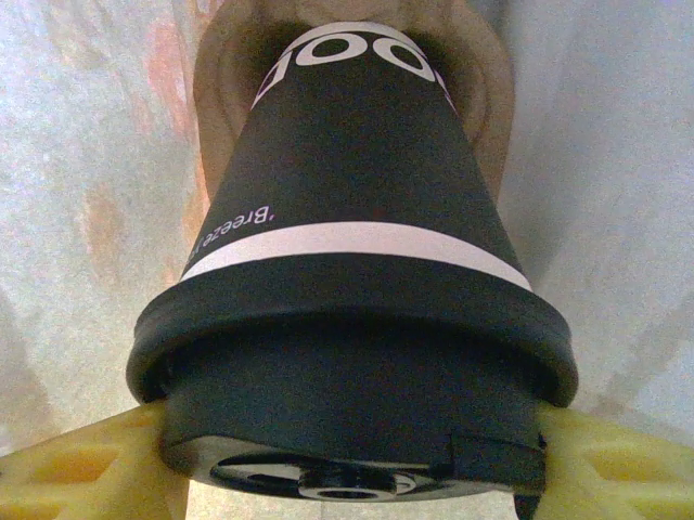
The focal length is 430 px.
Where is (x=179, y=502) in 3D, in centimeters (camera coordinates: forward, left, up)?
(8.4, 3.3, -4.8)

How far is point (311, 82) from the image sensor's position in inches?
4.44

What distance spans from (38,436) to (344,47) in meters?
0.379

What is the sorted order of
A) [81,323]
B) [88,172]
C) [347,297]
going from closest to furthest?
1. [347,297]
2. [88,172]
3. [81,323]

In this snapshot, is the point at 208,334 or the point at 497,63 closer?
the point at 208,334

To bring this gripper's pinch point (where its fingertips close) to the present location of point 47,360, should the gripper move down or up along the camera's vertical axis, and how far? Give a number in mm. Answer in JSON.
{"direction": "down", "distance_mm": 34}

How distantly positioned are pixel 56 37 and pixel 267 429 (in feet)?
0.664

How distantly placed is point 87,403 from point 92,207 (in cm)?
17.0

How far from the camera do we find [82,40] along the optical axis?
180mm

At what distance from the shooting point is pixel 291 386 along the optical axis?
0.064 meters

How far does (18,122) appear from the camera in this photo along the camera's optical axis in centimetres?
20.4

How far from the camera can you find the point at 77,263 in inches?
9.60

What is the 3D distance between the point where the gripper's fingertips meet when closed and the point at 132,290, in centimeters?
20.0

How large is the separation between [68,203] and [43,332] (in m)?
0.109

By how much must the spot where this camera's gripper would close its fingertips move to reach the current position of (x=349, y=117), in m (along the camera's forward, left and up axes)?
(0.005, 0.000, 0.068)

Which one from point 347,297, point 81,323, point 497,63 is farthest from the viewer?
point 81,323

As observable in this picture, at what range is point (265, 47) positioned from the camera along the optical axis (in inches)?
6.18

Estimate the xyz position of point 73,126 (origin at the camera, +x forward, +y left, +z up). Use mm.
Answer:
(201, 128, 64)

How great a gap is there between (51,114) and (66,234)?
0.219ft

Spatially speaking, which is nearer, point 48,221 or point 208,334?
point 208,334

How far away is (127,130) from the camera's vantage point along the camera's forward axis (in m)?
0.198

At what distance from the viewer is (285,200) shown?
82mm

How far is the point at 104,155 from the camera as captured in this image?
20.6cm

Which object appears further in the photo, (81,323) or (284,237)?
(81,323)

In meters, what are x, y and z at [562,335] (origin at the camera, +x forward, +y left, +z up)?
(0.074, -0.039, -0.013)

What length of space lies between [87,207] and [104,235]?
1.7 cm

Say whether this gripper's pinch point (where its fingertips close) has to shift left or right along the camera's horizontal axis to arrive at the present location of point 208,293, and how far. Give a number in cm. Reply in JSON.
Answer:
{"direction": "left", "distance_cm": 2.4}
